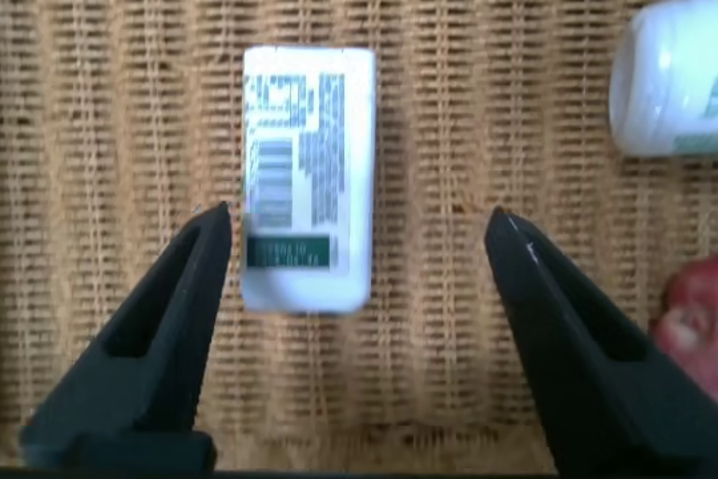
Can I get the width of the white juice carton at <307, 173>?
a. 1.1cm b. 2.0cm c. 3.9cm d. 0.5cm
c.
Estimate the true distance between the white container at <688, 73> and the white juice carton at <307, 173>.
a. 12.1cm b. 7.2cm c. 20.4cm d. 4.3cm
a.
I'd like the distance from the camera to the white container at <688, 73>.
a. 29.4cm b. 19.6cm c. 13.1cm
c.
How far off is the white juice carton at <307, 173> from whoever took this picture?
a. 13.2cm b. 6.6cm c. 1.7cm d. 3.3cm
a.
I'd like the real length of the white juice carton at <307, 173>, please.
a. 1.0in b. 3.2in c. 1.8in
b.
